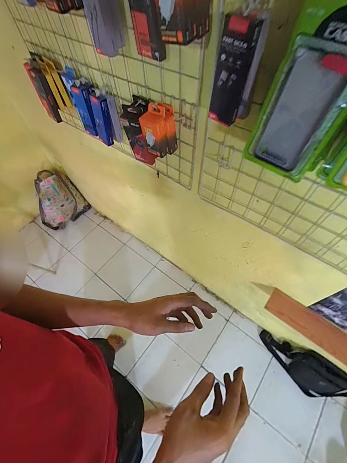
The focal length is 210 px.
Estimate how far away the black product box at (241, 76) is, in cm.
37.9
